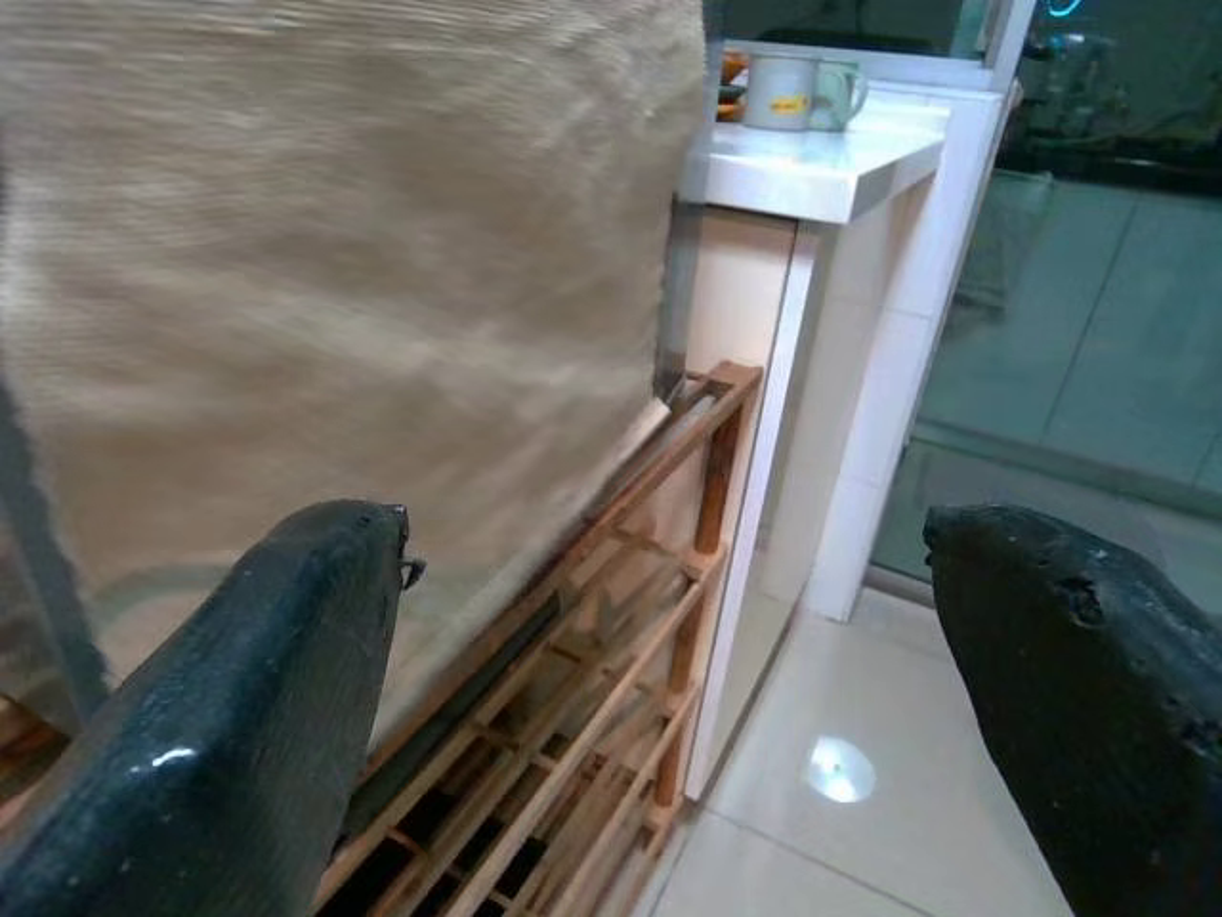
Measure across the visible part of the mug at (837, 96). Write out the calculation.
True span ~ 5.7 cm
Endpoints: (815, 93), (863, 100)
Span in the image = sqrt((863 - 815)**2 + (100 - 93)**2) = 49 px
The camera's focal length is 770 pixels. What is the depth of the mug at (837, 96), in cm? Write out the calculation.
Distance from the camera = focal length * true span / span in the image = 770 * 5.7 / 49 = 89.6 cm
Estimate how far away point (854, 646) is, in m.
1.14
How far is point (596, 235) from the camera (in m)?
0.35
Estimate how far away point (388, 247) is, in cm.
23.6
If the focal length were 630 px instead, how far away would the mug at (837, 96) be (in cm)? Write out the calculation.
Distance from the camera = focal length * true span / span in the image = 630 * 5.7 / 49 = 73.3 cm
